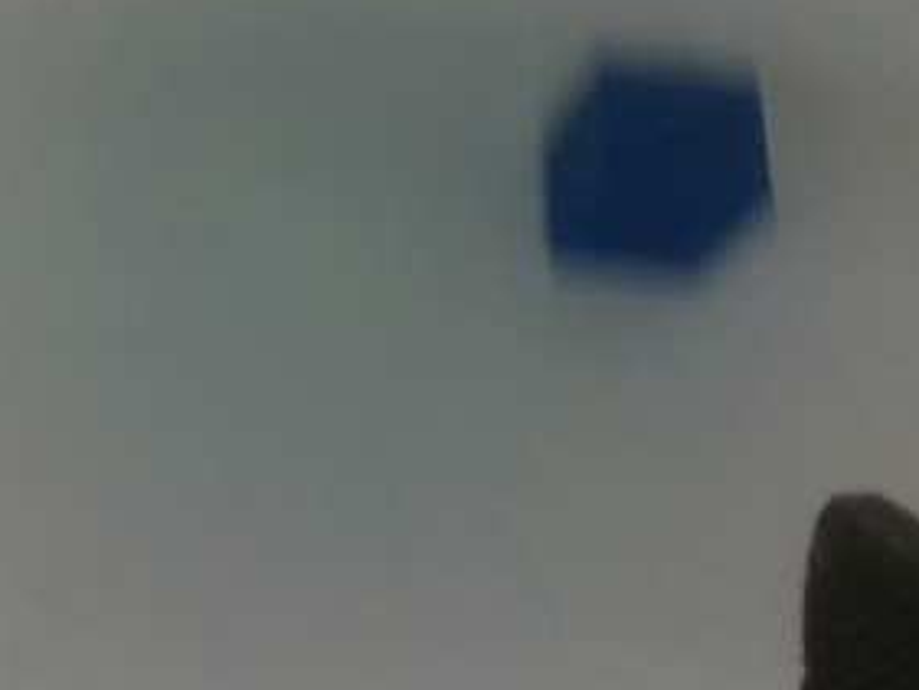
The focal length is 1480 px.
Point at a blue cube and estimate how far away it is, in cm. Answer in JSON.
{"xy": [658, 165], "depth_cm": 43.0}
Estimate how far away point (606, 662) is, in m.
0.408
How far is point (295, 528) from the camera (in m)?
0.409
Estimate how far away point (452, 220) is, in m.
0.468
